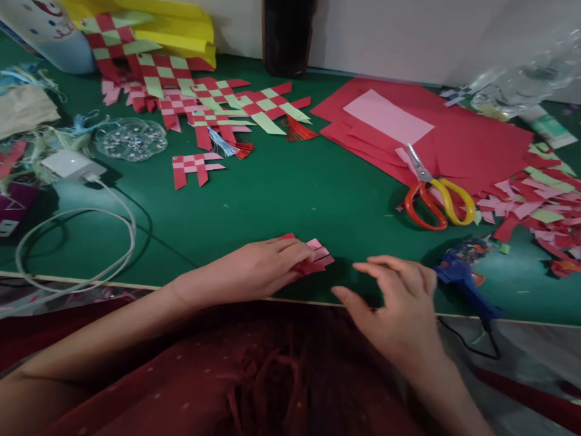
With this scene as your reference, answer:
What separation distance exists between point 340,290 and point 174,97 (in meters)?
0.479

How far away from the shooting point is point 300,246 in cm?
23.0

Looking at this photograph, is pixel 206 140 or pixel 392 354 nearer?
pixel 392 354

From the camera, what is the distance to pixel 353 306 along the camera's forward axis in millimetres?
209

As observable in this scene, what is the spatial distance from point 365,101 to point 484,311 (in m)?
0.477

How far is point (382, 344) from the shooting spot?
7.48 inches

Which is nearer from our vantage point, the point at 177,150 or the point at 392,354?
the point at 392,354

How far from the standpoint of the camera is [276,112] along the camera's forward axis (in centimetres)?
34.7

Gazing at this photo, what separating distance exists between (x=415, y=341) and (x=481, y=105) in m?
0.537

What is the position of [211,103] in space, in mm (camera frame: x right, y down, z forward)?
(-141, -269, 344)

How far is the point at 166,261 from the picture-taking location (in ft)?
0.904

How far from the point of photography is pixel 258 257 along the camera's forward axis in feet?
0.699

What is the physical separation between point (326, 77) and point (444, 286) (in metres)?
0.524

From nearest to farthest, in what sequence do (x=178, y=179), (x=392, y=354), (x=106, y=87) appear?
1. (x=392, y=354)
2. (x=178, y=179)
3. (x=106, y=87)

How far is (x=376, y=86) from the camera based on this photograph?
0.376 metres

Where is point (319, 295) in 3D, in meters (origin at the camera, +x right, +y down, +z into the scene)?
(0.039, 0.136, 0.268)

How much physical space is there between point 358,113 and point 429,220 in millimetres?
282

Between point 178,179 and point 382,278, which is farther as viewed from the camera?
point 178,179

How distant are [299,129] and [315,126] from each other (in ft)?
0.104

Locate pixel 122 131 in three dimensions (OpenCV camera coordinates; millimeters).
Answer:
(-272, -186, 319)

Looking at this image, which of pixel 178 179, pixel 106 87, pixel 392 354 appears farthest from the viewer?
pixel 106 87

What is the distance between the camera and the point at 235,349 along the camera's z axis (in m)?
0.193

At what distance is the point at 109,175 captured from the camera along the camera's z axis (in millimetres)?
300
